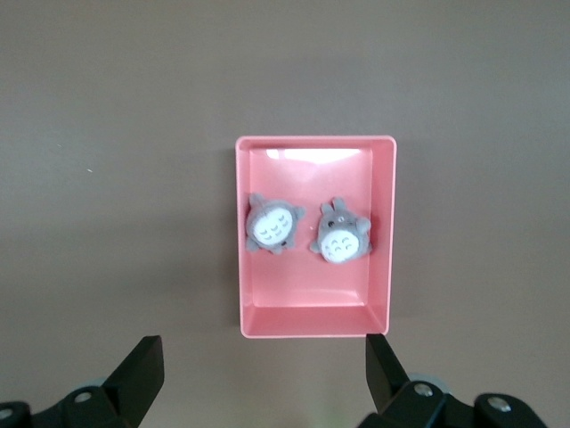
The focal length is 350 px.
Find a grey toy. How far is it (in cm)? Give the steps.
Position in the image: (343, 241)
Edges: (336, 263), (350, 212)
Apparent size = √((350 - 336)² + (263 - 212)²) = 53 px
Real size ≈ 8.9 cm
Depth = focal length × real size / apparent size = 350 × 8.9 / 53 = 58.8 cm
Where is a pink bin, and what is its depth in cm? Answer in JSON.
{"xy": [296, 294], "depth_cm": 65.3}
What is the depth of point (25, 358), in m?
0.666
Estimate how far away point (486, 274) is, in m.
0.645
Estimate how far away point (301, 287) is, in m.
0.651
